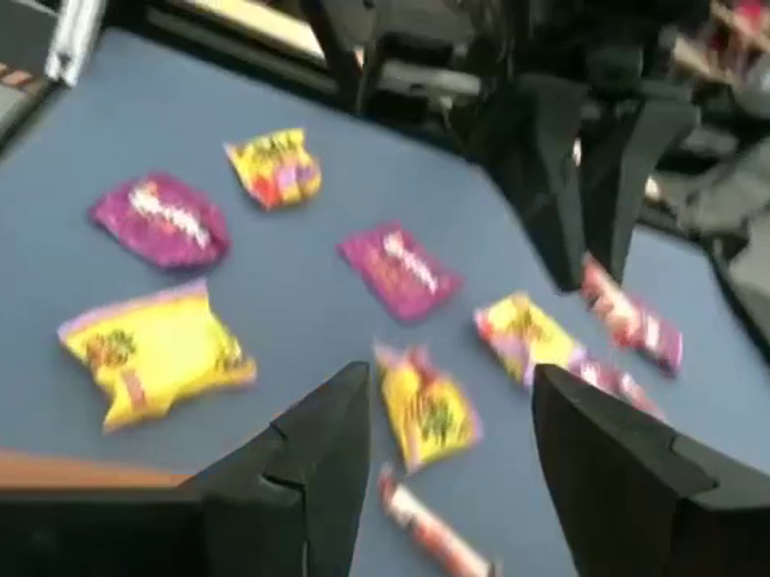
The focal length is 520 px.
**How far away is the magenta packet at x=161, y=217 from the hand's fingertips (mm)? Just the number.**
285

